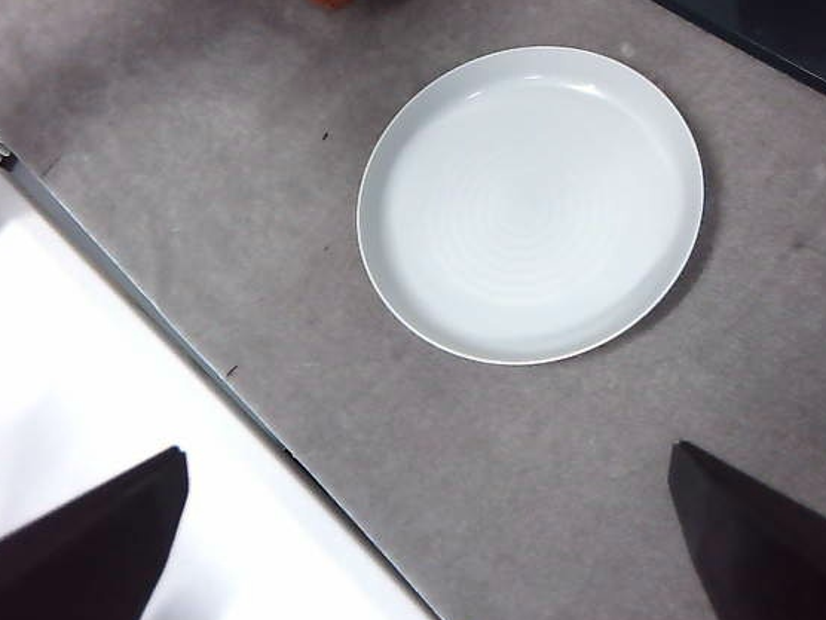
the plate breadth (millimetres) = 186
